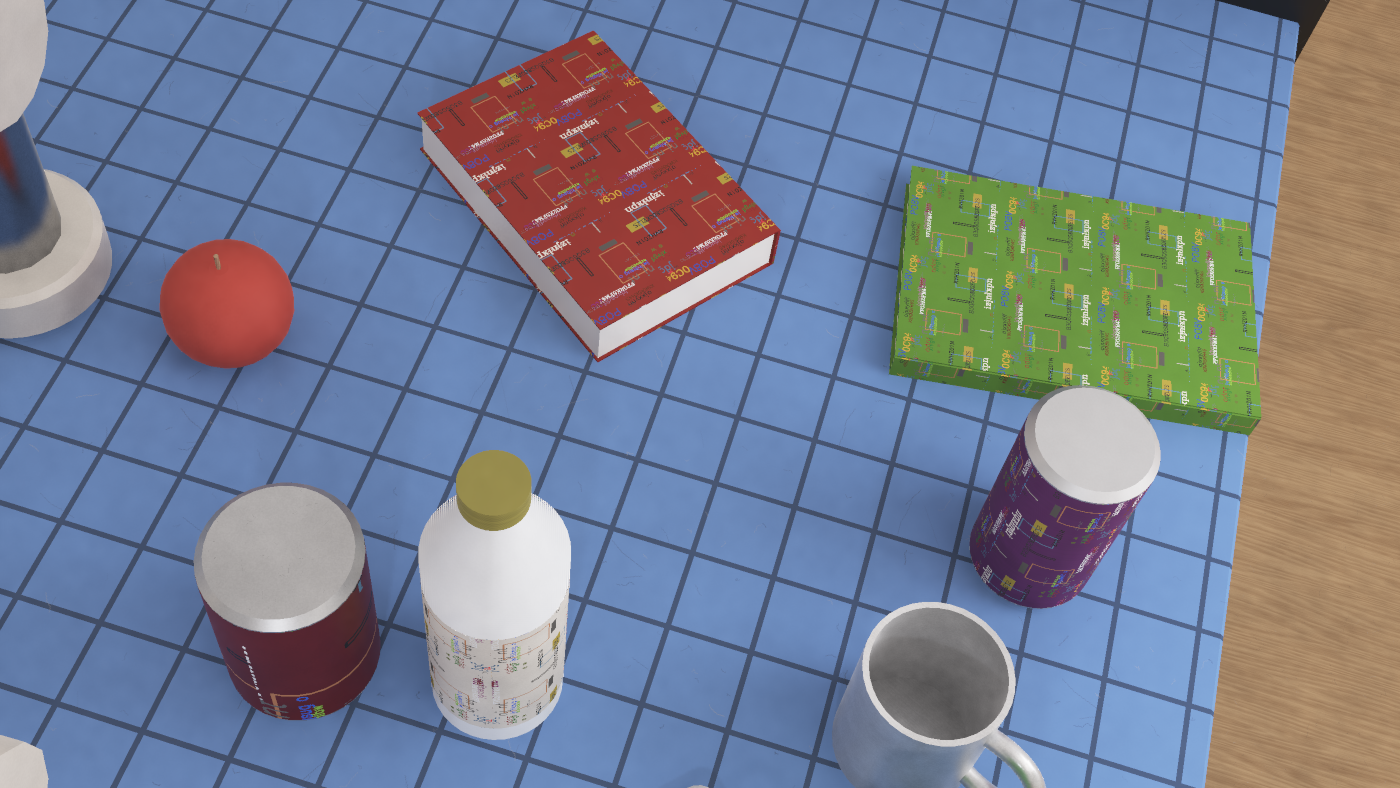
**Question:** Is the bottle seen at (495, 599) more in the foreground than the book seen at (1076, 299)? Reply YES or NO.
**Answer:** YES

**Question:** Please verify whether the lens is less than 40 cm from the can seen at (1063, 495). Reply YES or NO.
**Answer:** NO

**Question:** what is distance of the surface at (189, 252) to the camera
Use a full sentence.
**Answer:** The distance from the camera to the surface at (189, 252) is 87.4 cm.

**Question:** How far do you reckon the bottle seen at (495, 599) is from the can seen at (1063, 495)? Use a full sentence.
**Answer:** Going straight from the bottle seen at (495, 599) to the can seen at (1063, 495) covers 27.3 cm.

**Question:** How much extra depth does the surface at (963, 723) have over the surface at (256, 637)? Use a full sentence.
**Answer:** The extra depth of the surface at (963, 723) over the surface at (256, 637) is 11.2 cm.

